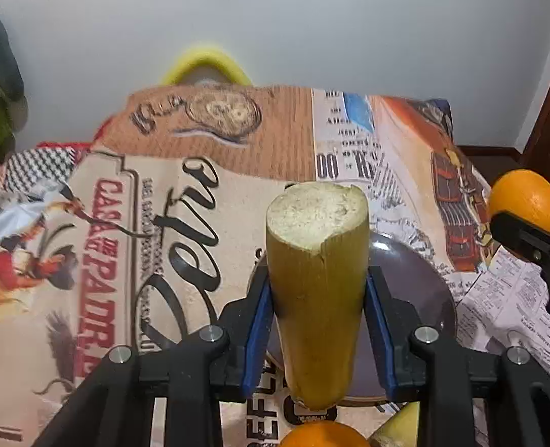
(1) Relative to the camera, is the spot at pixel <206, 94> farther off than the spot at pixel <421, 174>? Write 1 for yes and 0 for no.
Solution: 1
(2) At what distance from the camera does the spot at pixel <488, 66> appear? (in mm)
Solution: 1268 mm
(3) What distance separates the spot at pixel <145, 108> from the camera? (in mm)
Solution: 445 mm
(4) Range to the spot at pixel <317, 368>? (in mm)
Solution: 114 mm
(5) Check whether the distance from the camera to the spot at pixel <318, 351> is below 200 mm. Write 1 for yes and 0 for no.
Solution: 1
